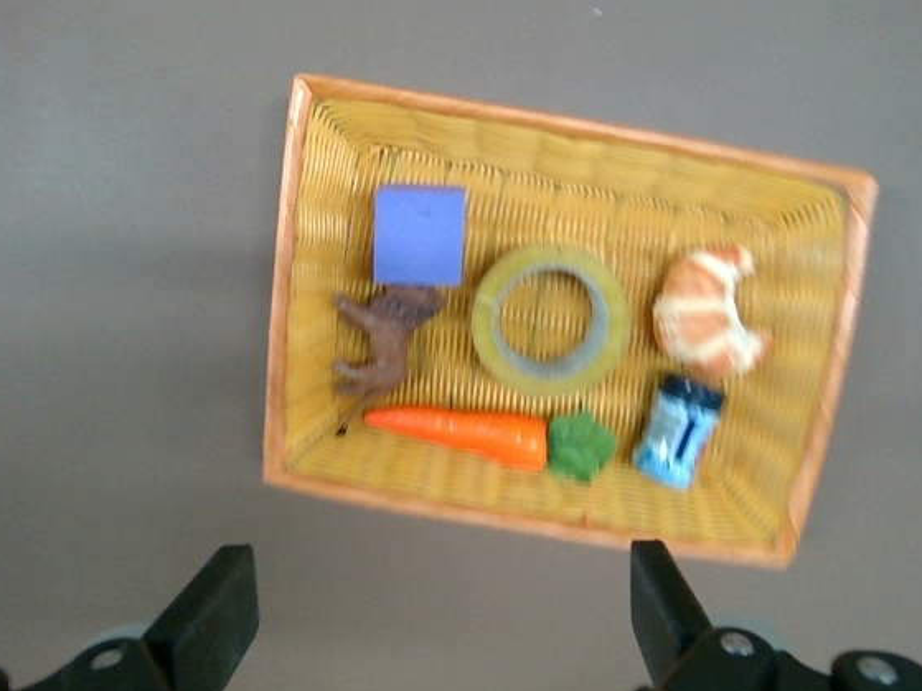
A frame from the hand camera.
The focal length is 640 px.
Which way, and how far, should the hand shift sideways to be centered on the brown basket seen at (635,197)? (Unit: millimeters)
The lateral offset of the brown basket seen at (635,197) from the gripper fingertips is 124 millimeters right.
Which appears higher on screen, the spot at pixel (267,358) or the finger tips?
The spot at pixel (267,358) is higher in the photo.
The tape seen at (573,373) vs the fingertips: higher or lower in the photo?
In the photo, the tape seen at (573,373) appears higher than the fingertips.
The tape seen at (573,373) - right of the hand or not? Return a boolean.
True
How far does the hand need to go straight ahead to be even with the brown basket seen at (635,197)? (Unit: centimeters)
Counting only the direction the gripper points, the brown basket seen at (635,197) is ahead of the jaw tips by 32 centimeters.
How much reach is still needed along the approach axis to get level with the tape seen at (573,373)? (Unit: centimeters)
To be level with the tape seen at (573,373), the gripper must still advance 31 centimeters.
